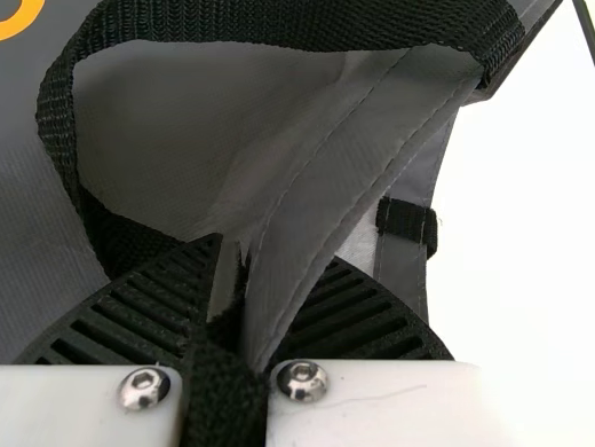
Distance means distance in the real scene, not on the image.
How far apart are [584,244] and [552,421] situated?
0.15 metres

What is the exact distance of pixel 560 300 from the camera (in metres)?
0.36

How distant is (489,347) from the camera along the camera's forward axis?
33.1 centimetres

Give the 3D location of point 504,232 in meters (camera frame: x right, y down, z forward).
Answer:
(0.168, 0.007, 0.368)

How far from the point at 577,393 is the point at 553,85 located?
0.28 metres

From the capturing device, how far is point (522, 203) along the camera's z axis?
1.258ft

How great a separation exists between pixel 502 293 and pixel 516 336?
3.2 cm

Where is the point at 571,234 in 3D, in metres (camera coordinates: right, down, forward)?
(0.232, 0.009, 0.385)

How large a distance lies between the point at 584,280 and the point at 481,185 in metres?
0.11

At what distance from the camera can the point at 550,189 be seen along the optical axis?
1.304ft

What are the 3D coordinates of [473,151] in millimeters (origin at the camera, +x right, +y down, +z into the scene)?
(151, -62, 387)

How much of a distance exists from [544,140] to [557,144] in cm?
1.6

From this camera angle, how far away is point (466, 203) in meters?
0.37

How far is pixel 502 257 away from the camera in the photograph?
360 millimetres

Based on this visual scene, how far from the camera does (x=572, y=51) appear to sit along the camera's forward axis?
457 millimetres

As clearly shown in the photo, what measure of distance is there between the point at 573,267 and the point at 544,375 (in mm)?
95

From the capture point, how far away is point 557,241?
378 mm

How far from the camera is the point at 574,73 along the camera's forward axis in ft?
1.48
